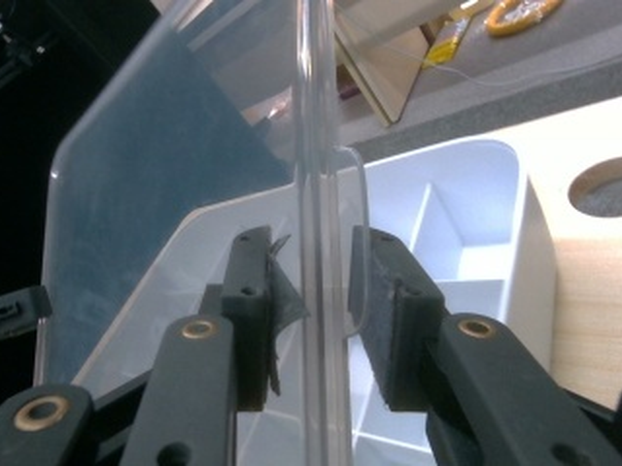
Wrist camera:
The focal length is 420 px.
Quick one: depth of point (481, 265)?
The camera is 291 mm from point (481, 265).

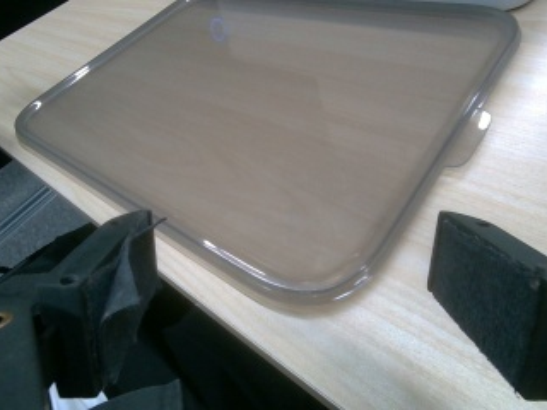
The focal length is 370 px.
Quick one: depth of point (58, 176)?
The camera is 242 mm from point (58, 176).

